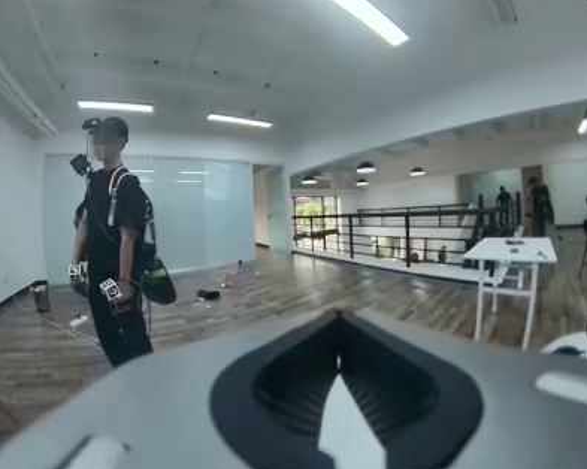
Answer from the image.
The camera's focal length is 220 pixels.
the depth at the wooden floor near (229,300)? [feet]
Approx. 9.0 ft
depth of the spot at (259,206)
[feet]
Approx. 19.4 ft
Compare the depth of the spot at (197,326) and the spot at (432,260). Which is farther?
The spot at (432,260)
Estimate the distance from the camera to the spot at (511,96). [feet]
Approx. 4.8 ft
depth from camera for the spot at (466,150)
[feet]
Approx. 11.3 ft
